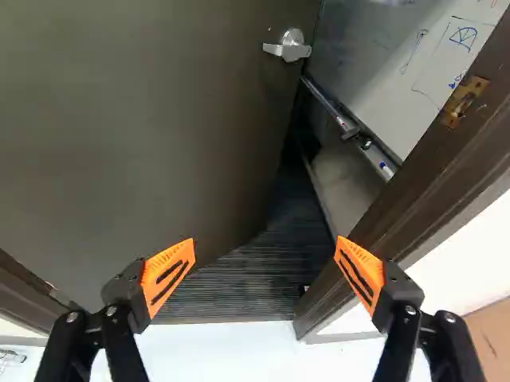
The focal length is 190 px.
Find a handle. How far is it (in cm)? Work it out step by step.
Position in the image: (288, 47)
Opposite edges: (281, 38), (294, 61)
Apparent span = √((294 - 281)² + (61 - 38)²) = 26 px
Real span ≈ 7.8 cm
Distance = focal length × real span / apparent span = 190 × 7.8 / 26 = 57.0 cm
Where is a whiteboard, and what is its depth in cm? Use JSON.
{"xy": [430, 63], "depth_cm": 63.2}
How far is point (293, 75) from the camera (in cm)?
69.6
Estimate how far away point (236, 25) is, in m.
0.48
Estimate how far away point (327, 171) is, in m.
1.63
